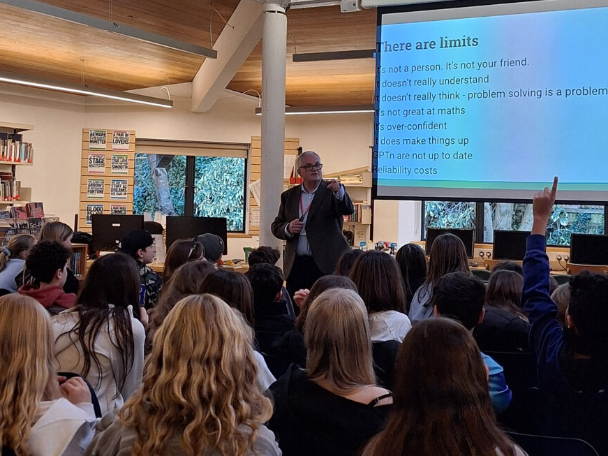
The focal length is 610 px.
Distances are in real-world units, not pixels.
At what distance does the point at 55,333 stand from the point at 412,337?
1356mm

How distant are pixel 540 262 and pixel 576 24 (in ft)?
6.79

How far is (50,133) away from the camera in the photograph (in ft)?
28.3

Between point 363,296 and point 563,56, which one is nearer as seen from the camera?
point 363,296

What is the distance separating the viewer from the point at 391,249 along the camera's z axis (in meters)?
8.15

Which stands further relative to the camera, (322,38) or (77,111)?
(77,111)

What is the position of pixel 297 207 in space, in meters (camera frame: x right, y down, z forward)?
(-0.04, -0.13, 3.89)

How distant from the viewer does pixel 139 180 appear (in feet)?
30.8

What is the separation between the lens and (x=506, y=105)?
3568mm

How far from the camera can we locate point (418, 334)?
131cm

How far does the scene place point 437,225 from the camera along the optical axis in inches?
361

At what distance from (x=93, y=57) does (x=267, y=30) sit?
289cm

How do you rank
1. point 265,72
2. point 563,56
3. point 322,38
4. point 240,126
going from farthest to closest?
point 240,126 → point 322,38 → point 265,72 → point 563,56

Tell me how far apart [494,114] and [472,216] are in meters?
5.66

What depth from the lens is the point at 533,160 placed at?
350 centimetres

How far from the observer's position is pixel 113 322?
2.15 metres

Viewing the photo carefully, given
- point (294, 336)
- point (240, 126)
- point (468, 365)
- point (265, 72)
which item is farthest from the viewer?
point (240, 126)

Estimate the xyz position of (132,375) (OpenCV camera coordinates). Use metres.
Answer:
(-0.60, 0.52, 2.17)

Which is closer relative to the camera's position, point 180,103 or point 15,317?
point 15,317

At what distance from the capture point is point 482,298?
2.17 metres

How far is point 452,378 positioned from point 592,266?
21.9ft

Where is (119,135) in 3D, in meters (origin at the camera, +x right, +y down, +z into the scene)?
(-2.69, -1.34, 8.97)

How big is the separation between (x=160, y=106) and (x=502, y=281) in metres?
6.63
